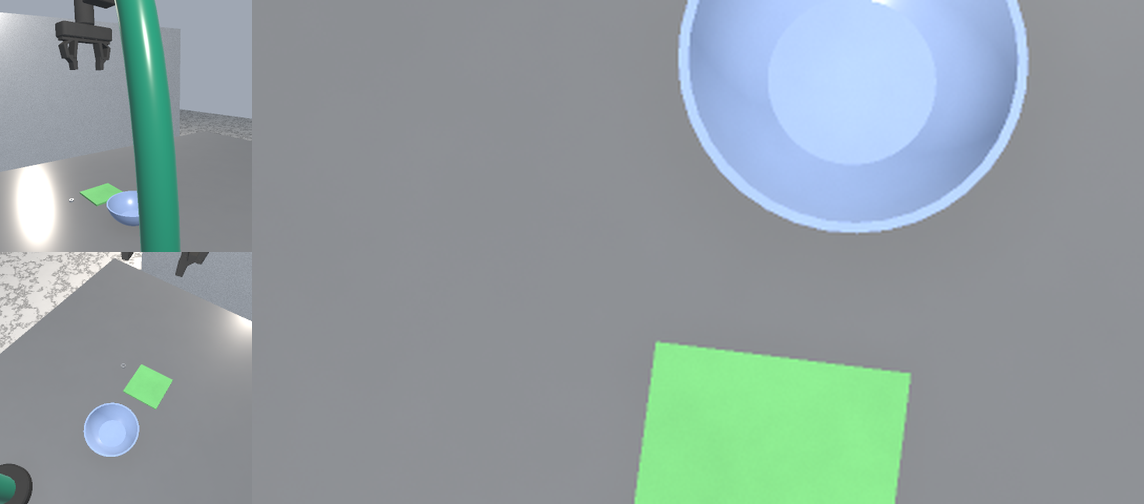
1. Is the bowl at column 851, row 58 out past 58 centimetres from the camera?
No.
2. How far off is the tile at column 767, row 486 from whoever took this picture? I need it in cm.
About 40.6 centimetres.
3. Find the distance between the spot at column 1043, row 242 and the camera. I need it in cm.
About 40.7 centimetres.
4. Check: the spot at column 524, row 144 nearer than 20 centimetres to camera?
No.
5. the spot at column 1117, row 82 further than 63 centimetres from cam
No.
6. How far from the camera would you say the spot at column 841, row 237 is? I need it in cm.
About 41.4 centimetres.
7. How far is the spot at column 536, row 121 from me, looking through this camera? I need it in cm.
About 42.6 centimetres.
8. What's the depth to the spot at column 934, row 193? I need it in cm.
About 38.4 centimetres.
